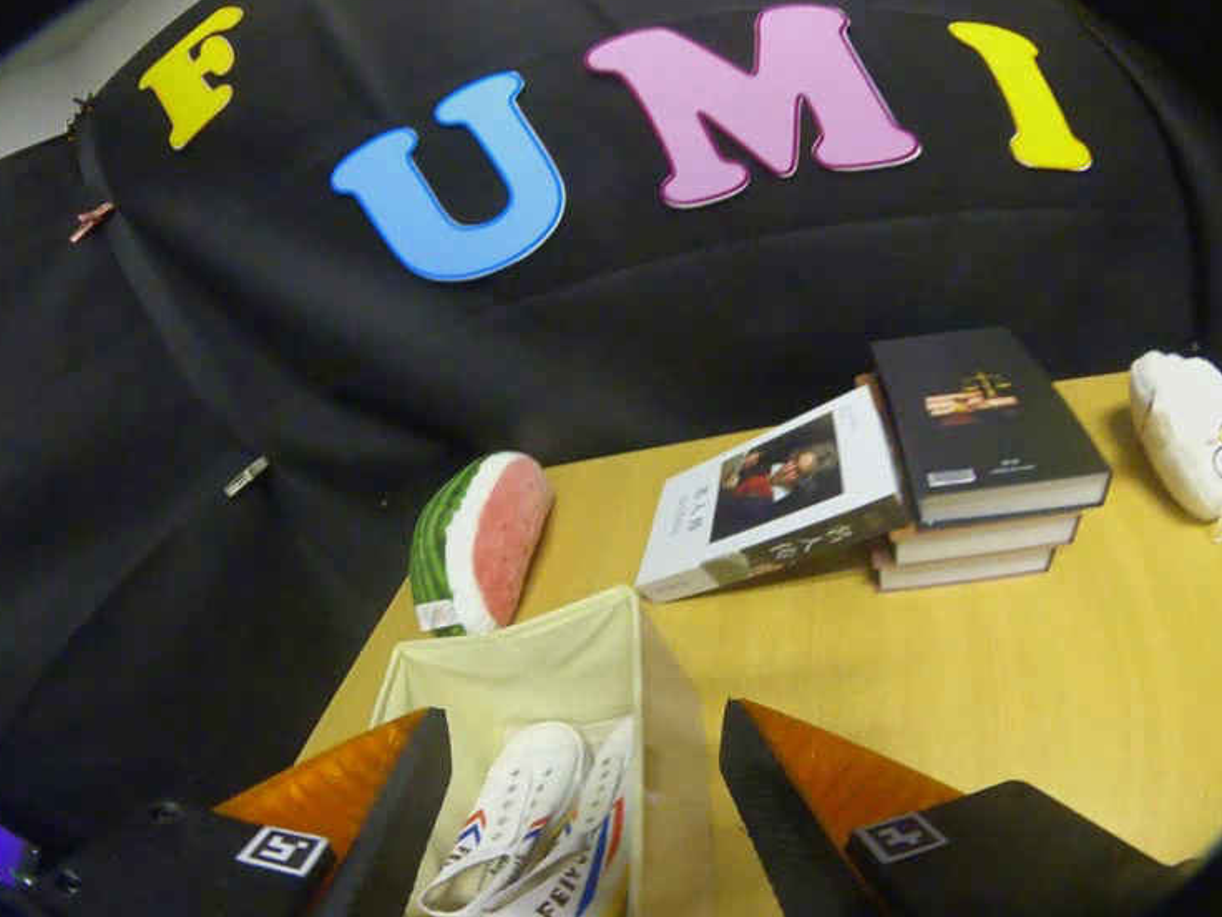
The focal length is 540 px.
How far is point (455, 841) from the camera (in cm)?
37.5
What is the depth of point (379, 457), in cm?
98.0
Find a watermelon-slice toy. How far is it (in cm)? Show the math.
Position in the image: (482, 540)
Edge pixels: (417, 523), (532, 562)
Apparent size = √((532 - 417)² + (562 - 523)²) = 121 px
Actual size ≈ 14.4 cm
Depth = focal length · actual size / apparent size = 540 · 14.4 / 121 = 64.3 cm
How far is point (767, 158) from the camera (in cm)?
52.3
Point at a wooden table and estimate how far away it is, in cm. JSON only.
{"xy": [1006, 676], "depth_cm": 30.1}
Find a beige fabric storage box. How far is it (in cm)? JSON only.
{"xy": [658, 711], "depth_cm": 29.4}
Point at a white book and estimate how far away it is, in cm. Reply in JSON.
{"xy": [772, 514], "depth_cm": 45.5}
